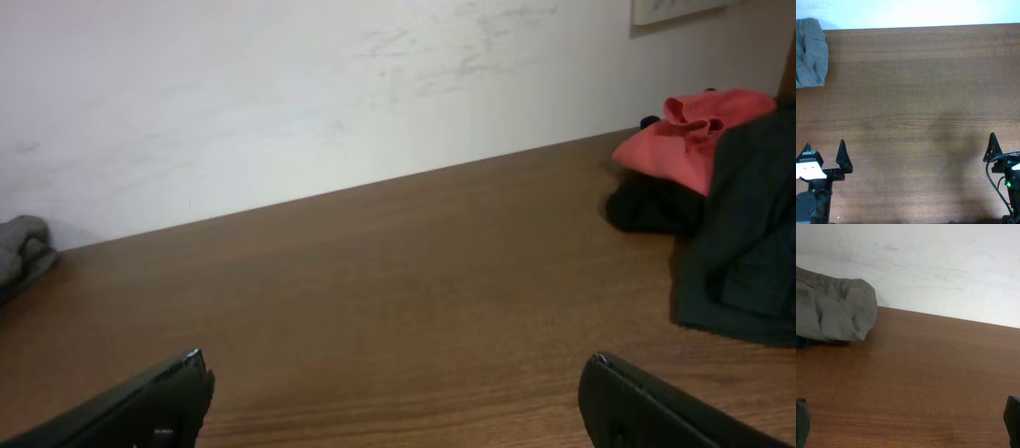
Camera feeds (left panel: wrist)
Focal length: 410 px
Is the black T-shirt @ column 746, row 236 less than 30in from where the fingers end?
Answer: Yes.
